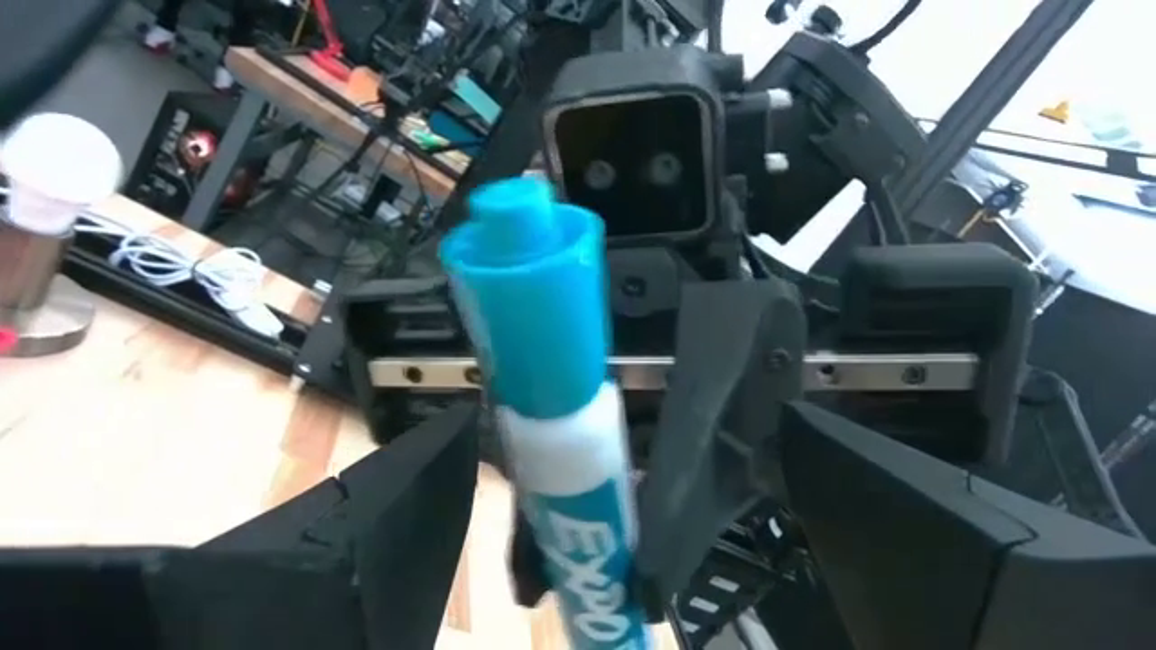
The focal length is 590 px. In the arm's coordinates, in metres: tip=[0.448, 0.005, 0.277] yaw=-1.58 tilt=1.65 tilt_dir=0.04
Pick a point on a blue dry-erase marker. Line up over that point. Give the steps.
Blue dry-erase marker: at (524, 259)
Going straight down, the gripper lands: below the picture
Gap right in the picture ≈ -0.033 m
Gap up in the picture ≈ -0.034 m, after correcting for the viewing angle (in raw pixels, the point is above the landing spot)
Picture right, in the arm's axes = (cos(yaw), sin(yaw)) = (cos(-1.58), sin(-1.58)) = (-0.009, -1.000)
Picture up, in the arm's axes = (-sin(yaw), cos(yaw)) = (1.000, -0.009)
Move = gap right × picture right + gap up × picture up = -0.033 × (-0.009, -1.000) + (-0.034) × (1.000, -0.009) = (-0.034, 0.033) m
Target = tip + move = (0.448, 0.005) + (-0.034, 0.033) = (0.414, 0.038) m
Length of the move = √((-0.034)² + 0.033²) = 0.047 m
Already lined up (within 0.02 m)? 0.047 ≥ 0.02, so no
